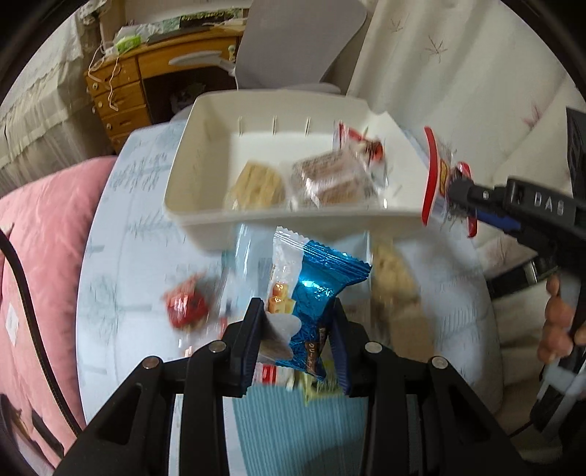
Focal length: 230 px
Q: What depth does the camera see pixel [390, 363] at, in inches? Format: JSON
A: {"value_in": 2.5}
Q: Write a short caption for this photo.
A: Robot grippers handle snack packets over a table with a white bin on it.
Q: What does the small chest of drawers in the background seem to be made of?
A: Brown wood
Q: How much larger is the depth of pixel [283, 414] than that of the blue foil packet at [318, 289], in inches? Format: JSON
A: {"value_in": 3.5}
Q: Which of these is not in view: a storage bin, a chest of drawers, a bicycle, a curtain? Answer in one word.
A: Bicycle
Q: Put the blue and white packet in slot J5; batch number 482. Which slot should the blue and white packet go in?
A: Slot J5
